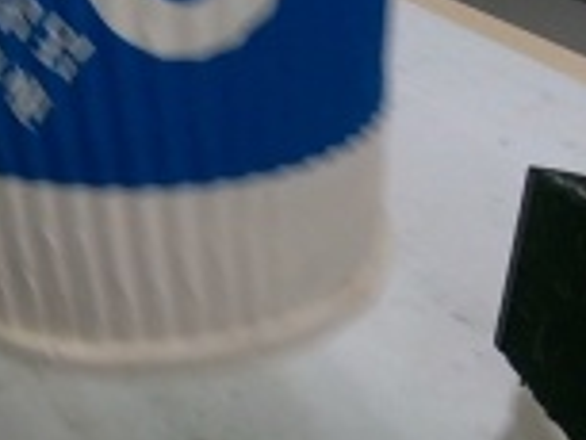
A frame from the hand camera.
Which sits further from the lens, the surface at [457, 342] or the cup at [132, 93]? the surface at [457, 342]
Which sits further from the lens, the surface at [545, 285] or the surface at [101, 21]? the surface at [545, 285]
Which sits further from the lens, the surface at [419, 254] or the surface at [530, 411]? the surface at [419, 254]
